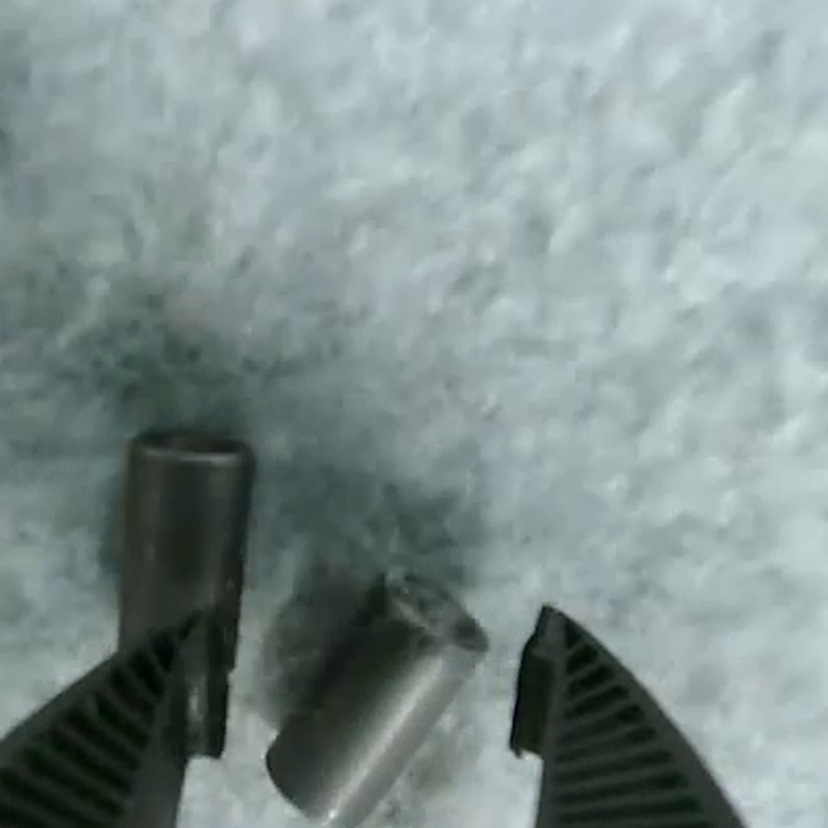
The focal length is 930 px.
width of the short dark sleeve at (376, 700) in centimetres?

1.7

What is the true length of the short dark sleeve at (376, 700), not its size in pixels in centimetres?

3.6

